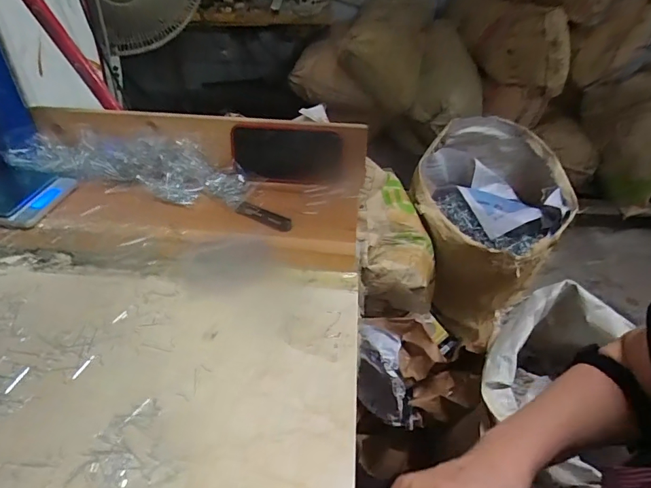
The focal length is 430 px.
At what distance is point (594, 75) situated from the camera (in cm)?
159.2

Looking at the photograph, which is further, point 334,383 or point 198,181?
point 198,181

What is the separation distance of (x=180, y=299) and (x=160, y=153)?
0.867 ft

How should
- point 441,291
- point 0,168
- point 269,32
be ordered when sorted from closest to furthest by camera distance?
point 0,168
point 441,291
point 269,32

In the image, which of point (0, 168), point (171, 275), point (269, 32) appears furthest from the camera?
point (269, 32)

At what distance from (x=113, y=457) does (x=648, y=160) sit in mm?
1906

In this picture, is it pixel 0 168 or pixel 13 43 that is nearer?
pixel 13 43

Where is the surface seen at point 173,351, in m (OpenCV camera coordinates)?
(-0.143, 0.102, 0.407)

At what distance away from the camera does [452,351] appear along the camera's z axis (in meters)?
0.784

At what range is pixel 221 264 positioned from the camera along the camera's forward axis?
49.9cm

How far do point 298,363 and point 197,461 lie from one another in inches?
4.59

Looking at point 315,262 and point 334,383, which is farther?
point 315,262

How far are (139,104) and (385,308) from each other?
1.994 metres

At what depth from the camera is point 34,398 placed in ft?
1.201

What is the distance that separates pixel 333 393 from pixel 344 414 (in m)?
0.022

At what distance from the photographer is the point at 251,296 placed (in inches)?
18.29

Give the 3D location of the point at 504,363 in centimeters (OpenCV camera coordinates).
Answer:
(25.5, 17.0, 61.6)

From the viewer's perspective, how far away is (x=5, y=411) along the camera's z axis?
35.5 centimetres

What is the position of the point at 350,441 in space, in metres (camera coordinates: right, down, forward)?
(0.020, 0.158, 0.346)

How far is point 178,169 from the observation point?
2.010 feet

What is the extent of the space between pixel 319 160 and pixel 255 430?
1.360 ft

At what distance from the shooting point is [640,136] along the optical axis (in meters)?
1.559

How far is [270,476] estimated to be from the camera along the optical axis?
0.324 metres
